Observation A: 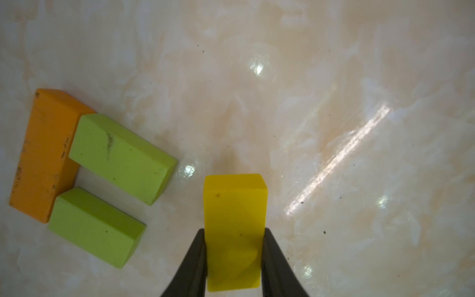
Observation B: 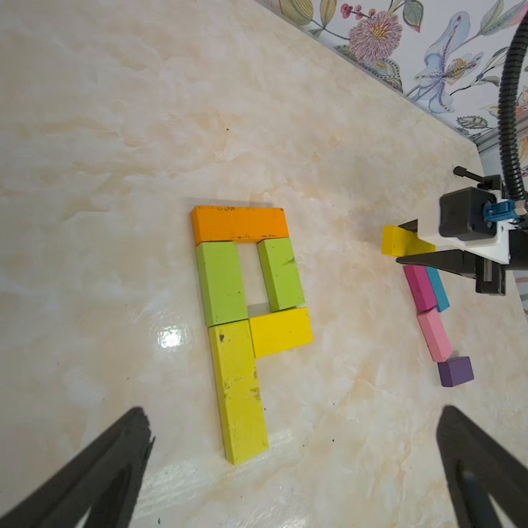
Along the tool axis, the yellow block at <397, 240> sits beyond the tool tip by 0.214m.
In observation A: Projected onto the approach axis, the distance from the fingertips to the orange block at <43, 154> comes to 0.031m.
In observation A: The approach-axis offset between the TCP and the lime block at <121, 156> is 0.027m.
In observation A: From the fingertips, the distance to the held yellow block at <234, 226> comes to 0.022m.
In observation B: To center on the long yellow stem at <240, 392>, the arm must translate left.
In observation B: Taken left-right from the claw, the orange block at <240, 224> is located 0.046m left.
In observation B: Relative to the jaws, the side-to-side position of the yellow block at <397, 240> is 0.104m right.
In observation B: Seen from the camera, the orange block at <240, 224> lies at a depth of 0.250m.
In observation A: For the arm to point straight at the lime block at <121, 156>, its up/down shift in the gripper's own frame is 0.035m up.
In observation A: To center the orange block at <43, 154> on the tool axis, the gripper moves 0.124m left and 0.034m up.
